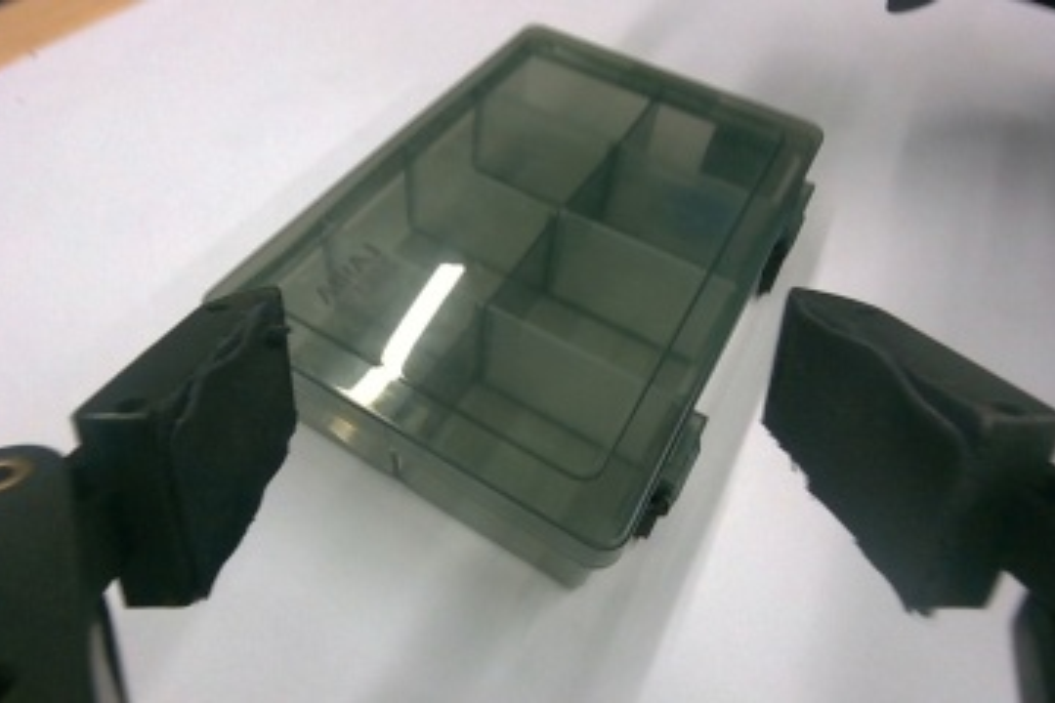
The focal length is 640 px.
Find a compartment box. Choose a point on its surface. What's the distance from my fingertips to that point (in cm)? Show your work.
Where the fingertips would meet: pixel (543, 362), depth ≈ 11.2 cm
Compartment box: pixel (523, 270), depth ≈ 21.3 cm
Forward = object depth − fingertip depth = 21.3 − 11.2 = 10.1 cm
Right of the fingertips ≈ 0.2 cm
Down from the fingertips ≈ -2.9 cm
Straight-line distance = √(forward² + right² + down²) = √(10.1² + 0.2² + (-2.9)²) = 10.5 cm
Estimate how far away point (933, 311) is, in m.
0.259
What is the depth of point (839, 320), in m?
0.087
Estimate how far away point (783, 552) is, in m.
0.195
